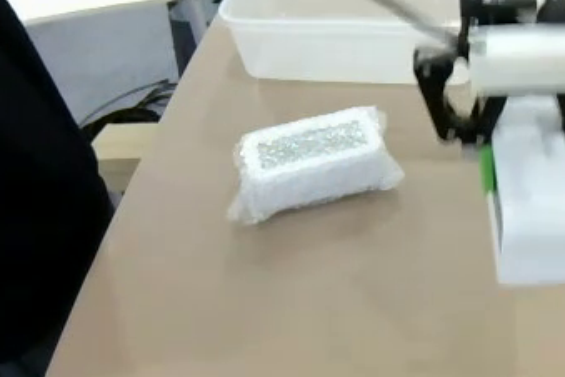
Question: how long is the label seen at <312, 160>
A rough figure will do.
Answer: Somewhere around 15 cm.

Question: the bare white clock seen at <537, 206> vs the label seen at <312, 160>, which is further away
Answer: The label, I'd say.

